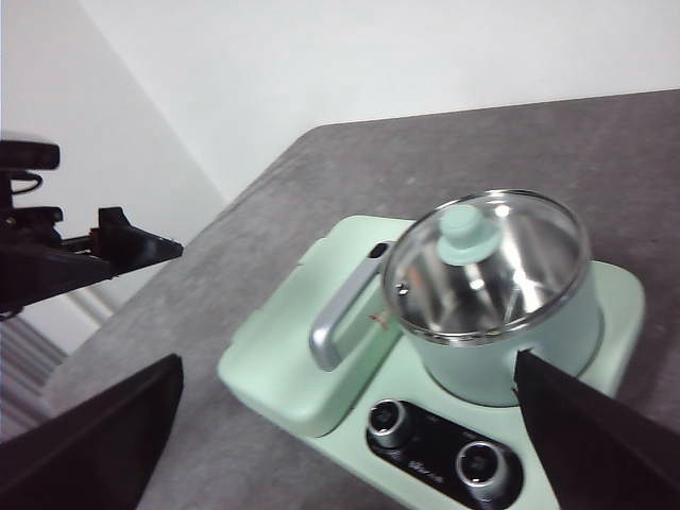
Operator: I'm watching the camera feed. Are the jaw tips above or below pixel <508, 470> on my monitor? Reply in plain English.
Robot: The jaw tips appear above pixel <508, 470> in the image.
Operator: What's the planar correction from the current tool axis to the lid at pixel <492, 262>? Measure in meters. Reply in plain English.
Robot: To center the lid at pixel <492, 262> on the tool axis, the gripper moves 0.106 meters right and 0.062 meters down.
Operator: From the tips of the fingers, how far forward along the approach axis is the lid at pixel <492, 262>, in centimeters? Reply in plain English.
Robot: The remaining forward travel before the fingers are even with the lid at pixel <492, 262> is 22.3 centimeters.
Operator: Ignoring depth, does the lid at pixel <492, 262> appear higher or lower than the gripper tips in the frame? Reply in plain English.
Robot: The lid at pixel <492, 262> is higher in the frame.
